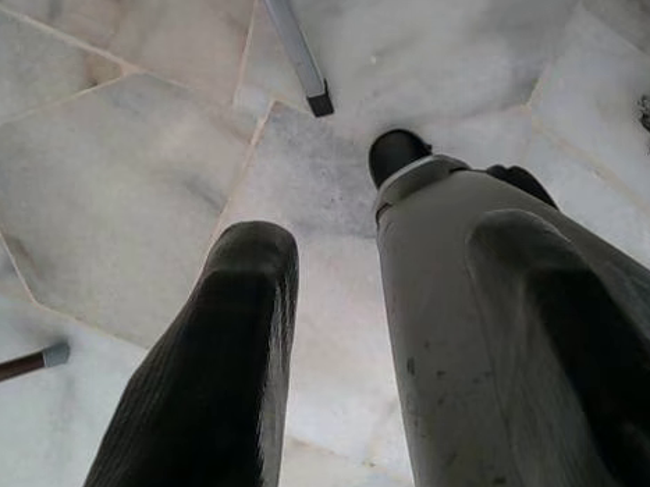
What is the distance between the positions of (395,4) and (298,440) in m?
0.52

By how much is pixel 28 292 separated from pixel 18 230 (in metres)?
0.08

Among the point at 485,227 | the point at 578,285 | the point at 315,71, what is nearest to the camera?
the point at 578,285

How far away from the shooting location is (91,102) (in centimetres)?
63.3

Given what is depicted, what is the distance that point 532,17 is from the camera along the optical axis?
0.57 m

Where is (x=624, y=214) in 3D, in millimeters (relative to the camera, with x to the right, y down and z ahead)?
(330, -31, 605)

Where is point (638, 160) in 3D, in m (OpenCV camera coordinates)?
(0.339, -0.089, 0.590)

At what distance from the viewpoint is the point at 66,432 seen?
741 millimetres

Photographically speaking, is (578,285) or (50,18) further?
(50,18)

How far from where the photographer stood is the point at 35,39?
0.62m

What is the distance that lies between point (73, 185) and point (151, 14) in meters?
0.22

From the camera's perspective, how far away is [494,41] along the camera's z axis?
576 mm

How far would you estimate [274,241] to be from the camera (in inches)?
3.60

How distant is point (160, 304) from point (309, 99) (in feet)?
0.99

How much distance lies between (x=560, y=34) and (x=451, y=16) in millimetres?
116

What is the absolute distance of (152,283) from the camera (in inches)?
26.71

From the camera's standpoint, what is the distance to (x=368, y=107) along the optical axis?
0.60m

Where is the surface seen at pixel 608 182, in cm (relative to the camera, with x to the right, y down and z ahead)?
(31.0, -6.6, 59.9)

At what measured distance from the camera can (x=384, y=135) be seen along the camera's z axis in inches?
23.66

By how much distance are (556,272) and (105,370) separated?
0.72m

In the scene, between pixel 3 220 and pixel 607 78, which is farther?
pixel 3 220

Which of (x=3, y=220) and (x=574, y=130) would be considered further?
(x=3, y=220)

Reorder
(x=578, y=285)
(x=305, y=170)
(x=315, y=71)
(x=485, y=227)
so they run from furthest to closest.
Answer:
1. (x=305, y=170)
2. (x=315, y=71)
3. (x=485, y=227)
4. (x=578, y=285)
